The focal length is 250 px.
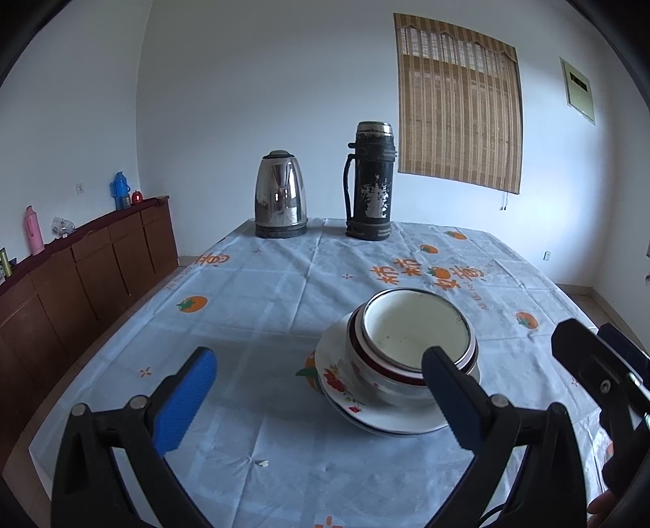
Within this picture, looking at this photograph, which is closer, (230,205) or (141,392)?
(141,392)

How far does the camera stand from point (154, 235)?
1988 mm

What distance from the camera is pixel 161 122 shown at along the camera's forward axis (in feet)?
5.710

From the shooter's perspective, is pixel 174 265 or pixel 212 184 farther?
pixel 174 265

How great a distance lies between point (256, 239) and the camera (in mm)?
692

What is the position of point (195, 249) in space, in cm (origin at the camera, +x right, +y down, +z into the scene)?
(-126.7, -29.7, 234.2)

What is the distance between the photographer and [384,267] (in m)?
0.526

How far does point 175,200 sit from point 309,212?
1.389 meters

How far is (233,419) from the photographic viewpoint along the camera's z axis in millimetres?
212

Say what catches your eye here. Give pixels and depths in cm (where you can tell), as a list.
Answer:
- pale blue persimmon-print cloth (264,293): 43.3 cm
- worn black thermos (372,182): 60.9 cm
- brown sideboard (81,267)
- steel kettle (280,195): 66.0 cm

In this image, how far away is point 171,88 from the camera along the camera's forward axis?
5.135ft

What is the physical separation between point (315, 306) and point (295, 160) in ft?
1.556

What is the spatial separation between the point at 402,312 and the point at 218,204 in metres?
2.197

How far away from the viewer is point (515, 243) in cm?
178.9

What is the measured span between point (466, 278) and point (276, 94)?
1.936 m

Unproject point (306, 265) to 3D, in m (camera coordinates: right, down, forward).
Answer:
(-0.024, -0.026, 0.531)

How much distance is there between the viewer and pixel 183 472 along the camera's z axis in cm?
14.9

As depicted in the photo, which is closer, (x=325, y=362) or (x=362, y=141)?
(x=325, y=362)
